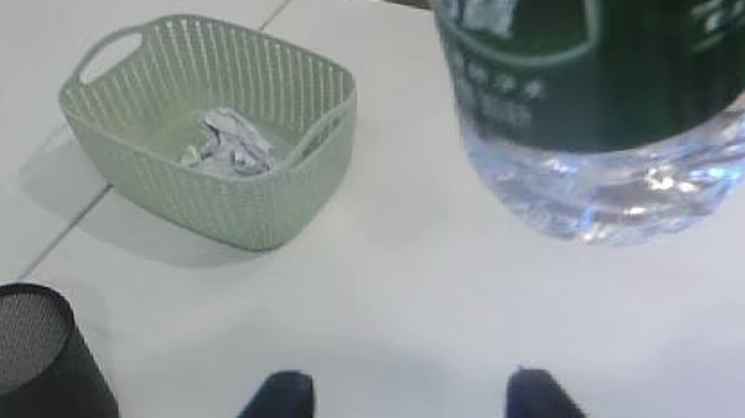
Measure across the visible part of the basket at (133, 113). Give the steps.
Actual size ≈ 17.1 cm
Edges: (167, 220), (243, 29)
Apparent size = sqrt((243 - 167)^2 + (220 - 29)^2) = 206 px
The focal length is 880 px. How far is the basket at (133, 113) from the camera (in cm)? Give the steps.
Depth = focal length * actual size / apparent size = 880 * 17.1 / 206 = 73.0 cm
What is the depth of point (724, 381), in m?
0.58
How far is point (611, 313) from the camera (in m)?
0.62
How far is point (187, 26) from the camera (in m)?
0.74
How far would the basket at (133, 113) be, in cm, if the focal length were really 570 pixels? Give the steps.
Depth = focal length * actual size / apparent size = 570 * 17.1 / 206 = 47.3 cm
